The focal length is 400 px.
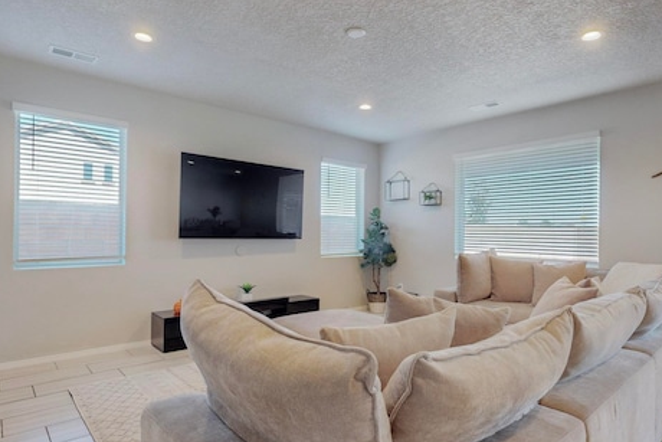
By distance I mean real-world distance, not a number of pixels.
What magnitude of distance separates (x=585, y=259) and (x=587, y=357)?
3137mm

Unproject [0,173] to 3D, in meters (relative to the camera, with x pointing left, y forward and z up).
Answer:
(2.66, 3.28, 0.38)

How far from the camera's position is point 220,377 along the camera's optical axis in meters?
0.97

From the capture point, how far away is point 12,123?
3337 mm

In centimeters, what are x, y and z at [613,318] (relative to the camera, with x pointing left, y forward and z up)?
(-113, 160, -39)

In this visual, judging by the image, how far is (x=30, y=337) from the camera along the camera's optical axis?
3.37m

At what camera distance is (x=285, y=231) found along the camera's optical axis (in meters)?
4.98

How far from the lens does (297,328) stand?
260 cm

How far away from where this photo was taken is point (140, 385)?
294 centimetres

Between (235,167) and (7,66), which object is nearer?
(7,66)

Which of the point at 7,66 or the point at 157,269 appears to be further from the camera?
the point at 157,269

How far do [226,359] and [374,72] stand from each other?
10.0 feet

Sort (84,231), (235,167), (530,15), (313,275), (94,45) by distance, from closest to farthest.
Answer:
(530,15)
(94,45)
(84,231)
(235,167)
(313,275)

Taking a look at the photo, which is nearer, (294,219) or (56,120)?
(56,120)

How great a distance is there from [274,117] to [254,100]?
64 cm

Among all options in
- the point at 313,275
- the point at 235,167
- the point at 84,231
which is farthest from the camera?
the point at 313,275

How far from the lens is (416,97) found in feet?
13.4

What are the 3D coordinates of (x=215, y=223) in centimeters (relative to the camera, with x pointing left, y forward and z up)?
(124, 435, -4)

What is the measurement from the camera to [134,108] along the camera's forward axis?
3.94 meters

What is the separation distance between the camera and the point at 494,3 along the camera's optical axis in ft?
8.02

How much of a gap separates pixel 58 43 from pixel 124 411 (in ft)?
8.72

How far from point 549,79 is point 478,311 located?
2999 mm

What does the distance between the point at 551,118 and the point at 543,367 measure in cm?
402
